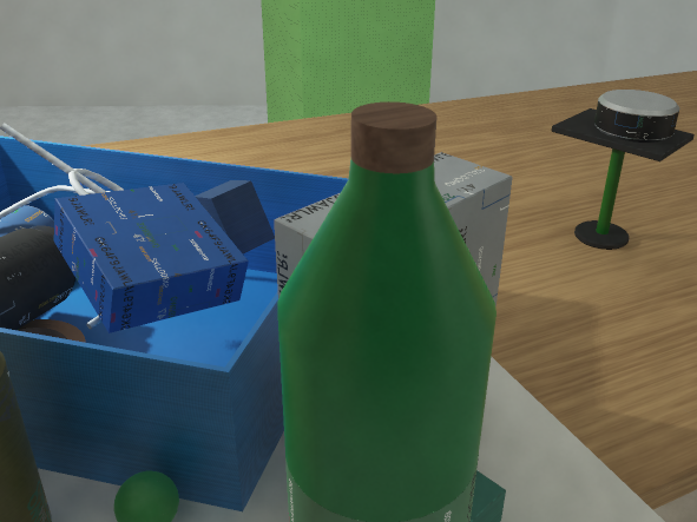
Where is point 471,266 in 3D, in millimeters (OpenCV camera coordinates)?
(47, 2, 265)

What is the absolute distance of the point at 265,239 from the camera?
62.5cm

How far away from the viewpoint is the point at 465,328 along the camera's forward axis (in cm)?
25.4

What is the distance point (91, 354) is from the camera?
0.447 metres

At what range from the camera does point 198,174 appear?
28.17 inches

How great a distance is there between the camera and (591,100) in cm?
131.2

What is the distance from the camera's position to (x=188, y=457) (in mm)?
470

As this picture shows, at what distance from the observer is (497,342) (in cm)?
64.8

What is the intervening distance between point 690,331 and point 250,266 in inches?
17.67

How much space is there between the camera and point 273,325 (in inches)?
19.24

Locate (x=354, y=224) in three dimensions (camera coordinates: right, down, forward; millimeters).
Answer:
(2, -13, 248)

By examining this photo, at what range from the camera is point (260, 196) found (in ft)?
2.322

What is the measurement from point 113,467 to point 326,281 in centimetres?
31.6

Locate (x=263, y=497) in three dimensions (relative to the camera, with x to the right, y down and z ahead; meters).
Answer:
(-0.058, 0.164, 0.493)

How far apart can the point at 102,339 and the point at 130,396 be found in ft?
0.687
